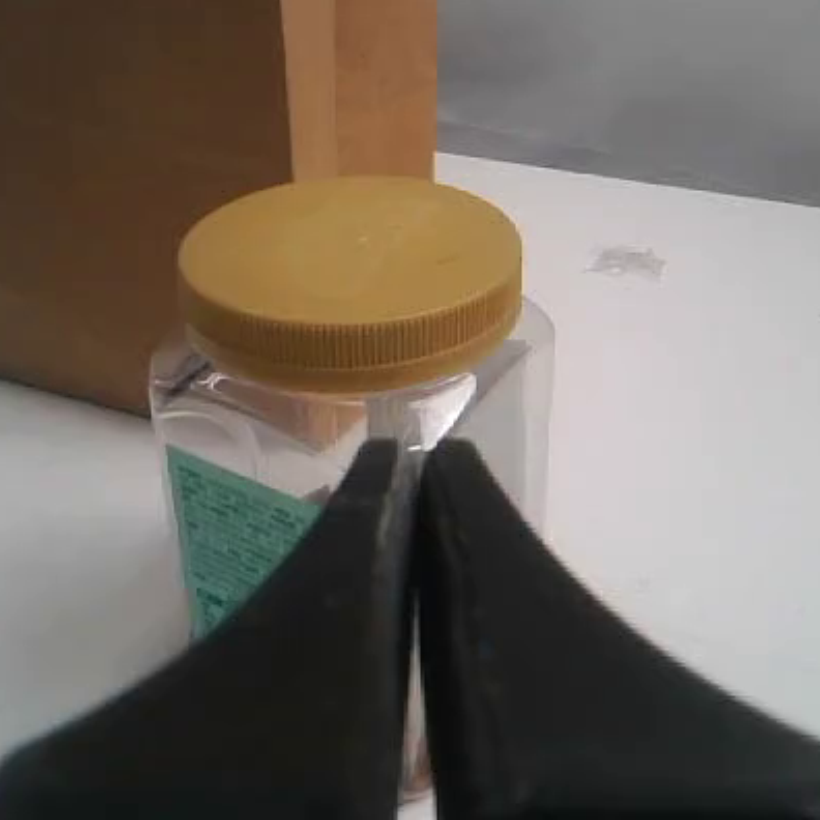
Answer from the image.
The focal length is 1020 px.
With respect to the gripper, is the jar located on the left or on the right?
Left
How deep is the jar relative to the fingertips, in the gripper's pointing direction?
~11.6 centimeters
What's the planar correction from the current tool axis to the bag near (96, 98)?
Left by 11.7 centimeters / up by 0.1 centimeters
